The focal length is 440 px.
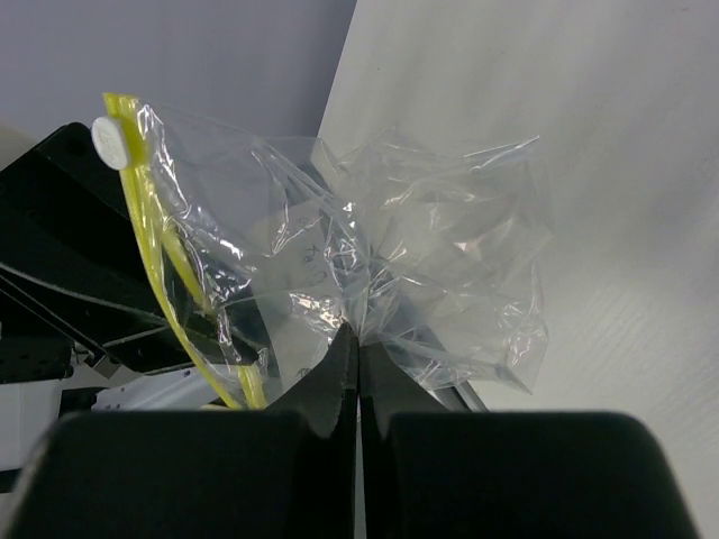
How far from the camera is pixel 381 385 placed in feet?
0.295

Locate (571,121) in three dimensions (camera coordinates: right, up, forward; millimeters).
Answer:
(141, 104, 297)

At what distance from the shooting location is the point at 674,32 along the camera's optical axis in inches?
9.61

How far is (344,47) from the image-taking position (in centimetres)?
55.3

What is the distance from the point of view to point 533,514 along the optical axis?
29mm

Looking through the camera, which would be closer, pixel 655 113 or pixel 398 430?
pixel 398 430

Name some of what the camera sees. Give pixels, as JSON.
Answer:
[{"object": "zip-top bag", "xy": [427, 258]}]

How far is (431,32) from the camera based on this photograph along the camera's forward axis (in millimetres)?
412

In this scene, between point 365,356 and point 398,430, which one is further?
point 365,356

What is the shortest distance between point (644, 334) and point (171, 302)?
0.861 feet

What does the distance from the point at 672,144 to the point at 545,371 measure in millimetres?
169

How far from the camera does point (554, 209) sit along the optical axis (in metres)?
0.311

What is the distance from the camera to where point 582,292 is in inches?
11.65

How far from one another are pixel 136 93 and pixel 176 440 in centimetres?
62.2

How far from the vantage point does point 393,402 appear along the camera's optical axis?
81 mm

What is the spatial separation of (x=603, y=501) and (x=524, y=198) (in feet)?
1.055

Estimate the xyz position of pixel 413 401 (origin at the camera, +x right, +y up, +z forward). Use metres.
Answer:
(0.009, -0.024, 0.081)
